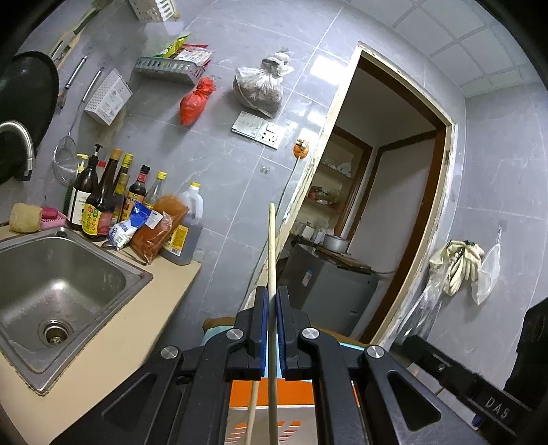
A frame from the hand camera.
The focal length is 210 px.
- the point at (354, 372) camera distance: 0.06 m.
- depth of the point at (378, 280): 1.31 m.
- greater camera distance (the point at (276, 268), the point at (99, 211)): The point at (276, 268).
- the point at (387, 224)/the point at (238, 185) closer to camera: The point at (238, 185).
- the point at (403, 205) depth: 1.32 m.
